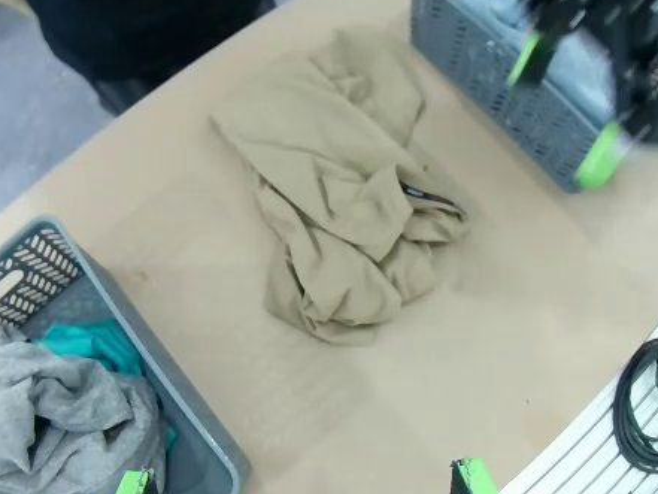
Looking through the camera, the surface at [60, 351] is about 46.8 cm away.
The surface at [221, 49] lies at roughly 61.5 cm from the camera.
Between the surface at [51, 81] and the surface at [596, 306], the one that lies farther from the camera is the surface at [51, 81].
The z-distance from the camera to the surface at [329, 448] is 49.8 cm.
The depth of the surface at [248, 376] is 51.4 cm.
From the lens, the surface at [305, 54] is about 61.3 cm away.
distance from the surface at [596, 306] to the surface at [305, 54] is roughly 43.6 cm
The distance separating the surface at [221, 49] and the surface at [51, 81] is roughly 117.7 cm.
